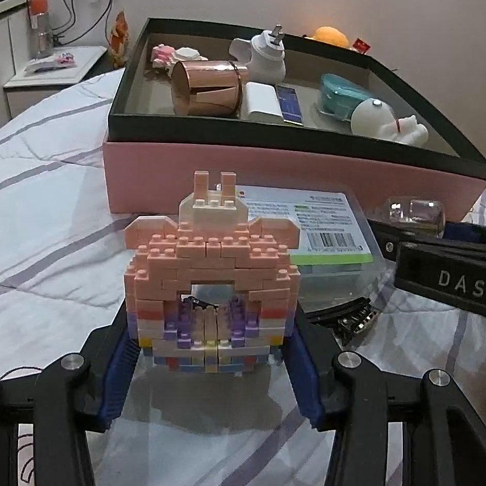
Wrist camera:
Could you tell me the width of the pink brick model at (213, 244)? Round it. about 2in
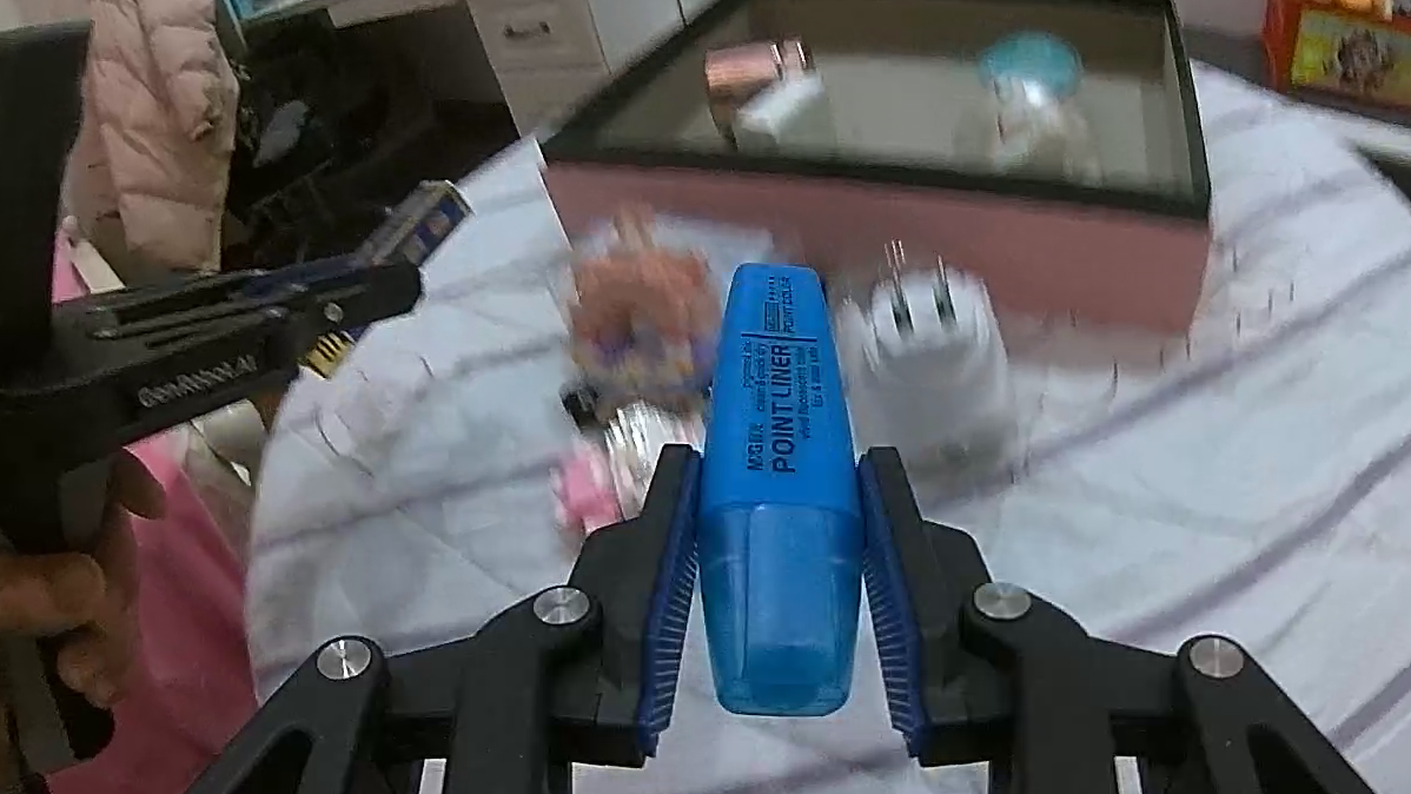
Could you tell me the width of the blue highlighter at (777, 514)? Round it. about 1in
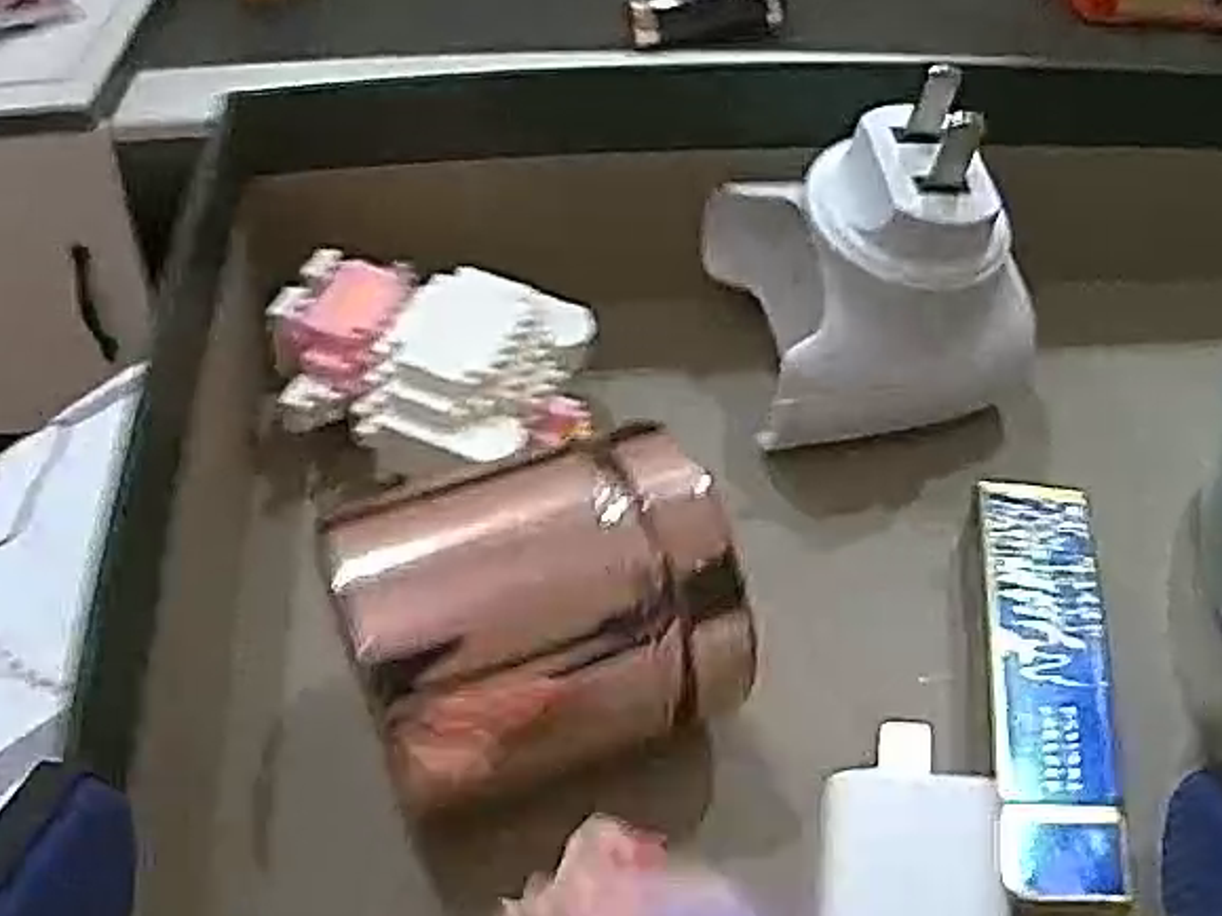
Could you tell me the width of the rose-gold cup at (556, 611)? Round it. about 2in
